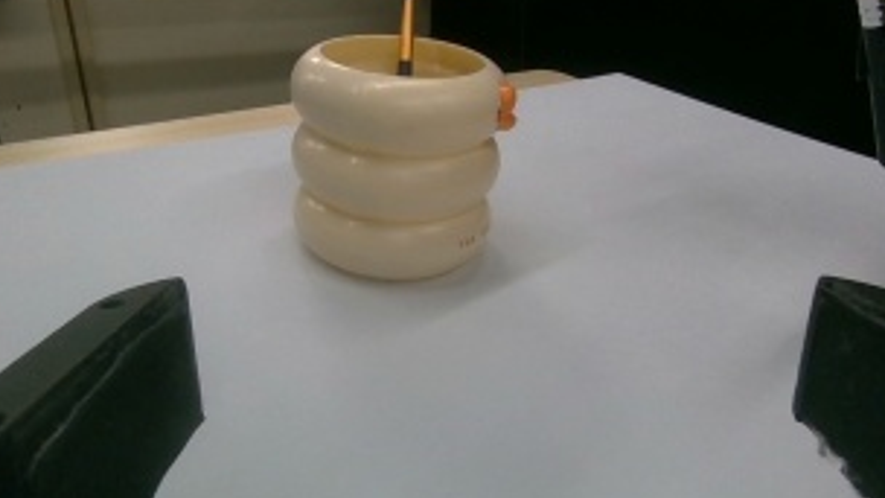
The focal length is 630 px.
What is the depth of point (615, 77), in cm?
68.5
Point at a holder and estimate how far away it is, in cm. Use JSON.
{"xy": [397, 158], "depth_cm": 27.5}
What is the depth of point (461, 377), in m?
0.255
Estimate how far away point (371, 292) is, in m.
0.301
